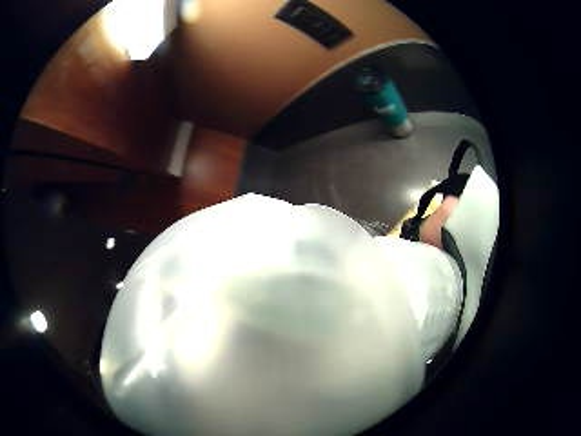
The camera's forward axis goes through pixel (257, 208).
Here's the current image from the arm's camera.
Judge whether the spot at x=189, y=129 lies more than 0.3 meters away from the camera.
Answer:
yes
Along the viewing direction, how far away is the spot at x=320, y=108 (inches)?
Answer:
13.7 inches
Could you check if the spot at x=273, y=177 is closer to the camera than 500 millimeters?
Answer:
no
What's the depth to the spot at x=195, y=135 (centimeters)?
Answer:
67.5 centimeters
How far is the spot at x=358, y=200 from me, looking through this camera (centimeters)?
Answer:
34.2 centimeters
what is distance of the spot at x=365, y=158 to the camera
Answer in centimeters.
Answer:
32.8 centimeters
